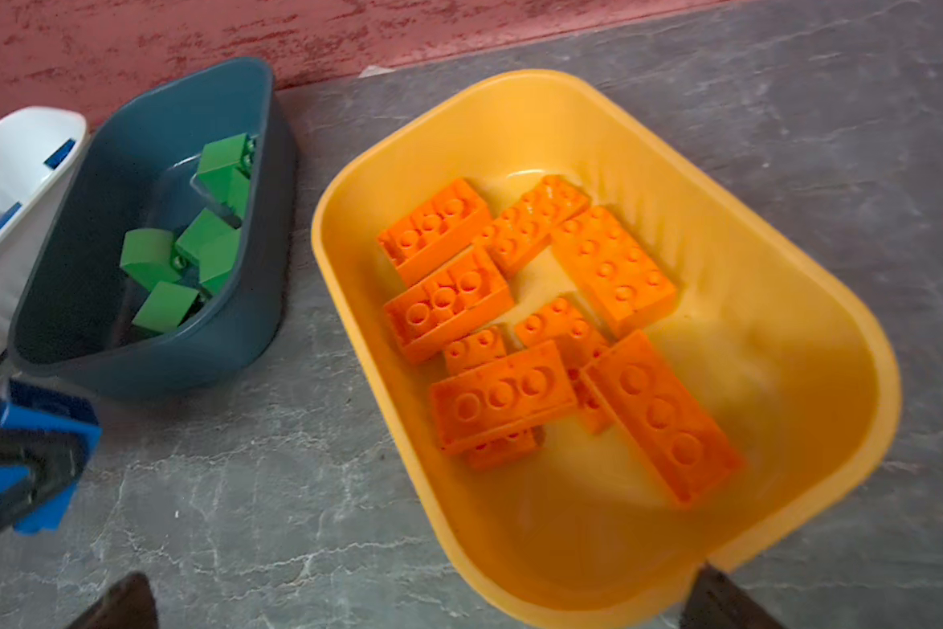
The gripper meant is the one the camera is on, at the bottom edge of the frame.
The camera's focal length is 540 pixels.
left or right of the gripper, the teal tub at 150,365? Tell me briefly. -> Left!
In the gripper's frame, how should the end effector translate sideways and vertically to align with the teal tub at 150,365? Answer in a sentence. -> Move the gripper 5.6 inches left and 3.1 inches down.
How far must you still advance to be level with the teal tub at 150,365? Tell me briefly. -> Around 7.6 inches to go.
